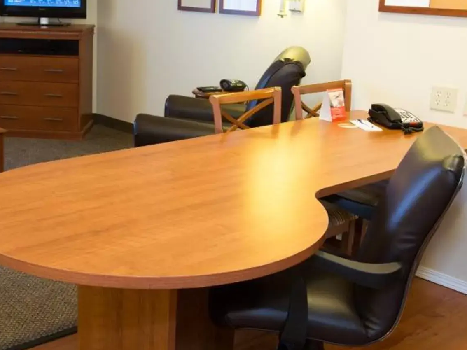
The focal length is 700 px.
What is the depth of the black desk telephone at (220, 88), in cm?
441.0
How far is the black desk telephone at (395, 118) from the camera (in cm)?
302.7
